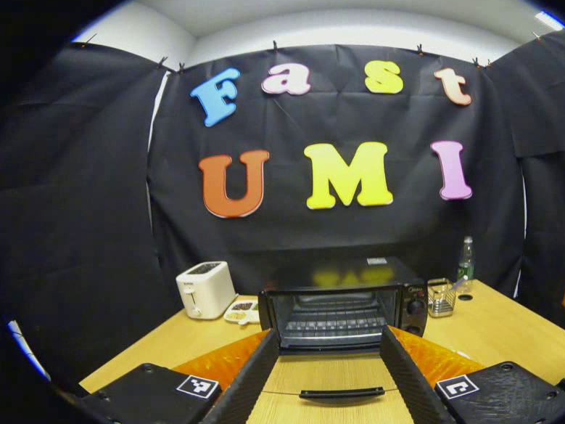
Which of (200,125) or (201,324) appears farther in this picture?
(200,125)

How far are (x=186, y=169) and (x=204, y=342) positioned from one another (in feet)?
2.450

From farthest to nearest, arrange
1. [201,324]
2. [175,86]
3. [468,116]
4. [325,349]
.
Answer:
[175,86] → [468,116] → [201,324] → [325,349]

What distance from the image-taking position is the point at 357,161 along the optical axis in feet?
2.682

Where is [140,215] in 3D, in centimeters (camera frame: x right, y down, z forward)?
(-59.4, 0.2, 82.7)

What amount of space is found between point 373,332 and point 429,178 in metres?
0.685

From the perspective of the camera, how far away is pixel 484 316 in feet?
1.145

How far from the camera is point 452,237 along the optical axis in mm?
719

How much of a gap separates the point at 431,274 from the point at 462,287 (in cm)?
22.0

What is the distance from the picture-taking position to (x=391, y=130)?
80.4 cm

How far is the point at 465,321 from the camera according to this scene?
1.184 ft

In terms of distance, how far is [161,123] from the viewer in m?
0.910

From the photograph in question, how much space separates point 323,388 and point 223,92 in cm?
120.9

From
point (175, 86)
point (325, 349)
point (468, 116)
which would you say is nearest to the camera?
point (325, 349)

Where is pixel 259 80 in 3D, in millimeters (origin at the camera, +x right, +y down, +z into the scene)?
(-143, -679, 899)

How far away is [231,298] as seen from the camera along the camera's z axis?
69.3 centimetres

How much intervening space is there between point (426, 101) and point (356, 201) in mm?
617

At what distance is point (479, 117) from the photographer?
0.681 metres

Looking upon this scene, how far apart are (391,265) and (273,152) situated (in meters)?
0.634

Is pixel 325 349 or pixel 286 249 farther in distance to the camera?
pixel 286 249

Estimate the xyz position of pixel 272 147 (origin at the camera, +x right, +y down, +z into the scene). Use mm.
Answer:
(-48, -285, 880)

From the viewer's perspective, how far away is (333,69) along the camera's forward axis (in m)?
0.849

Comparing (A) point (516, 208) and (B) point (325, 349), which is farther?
(A) point (516, 208)
